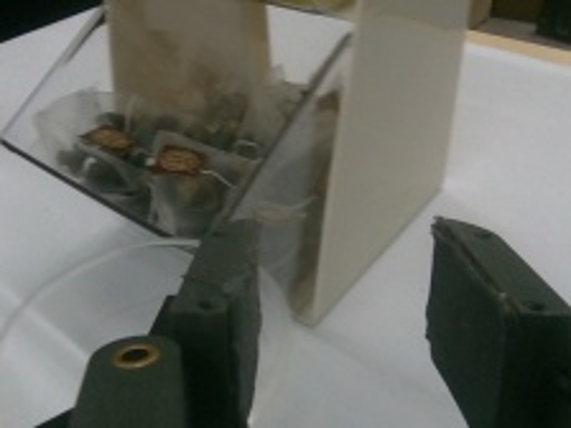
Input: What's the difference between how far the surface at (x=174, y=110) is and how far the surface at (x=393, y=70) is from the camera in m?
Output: 0.05
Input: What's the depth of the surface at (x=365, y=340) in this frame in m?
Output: 0.24
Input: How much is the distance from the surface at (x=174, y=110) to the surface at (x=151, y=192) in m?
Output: 0.06
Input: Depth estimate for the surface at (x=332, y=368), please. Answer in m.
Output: 0.23
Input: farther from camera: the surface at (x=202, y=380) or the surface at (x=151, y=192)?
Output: surface at (x=151, y=192)
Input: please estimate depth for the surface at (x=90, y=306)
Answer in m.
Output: 0.26
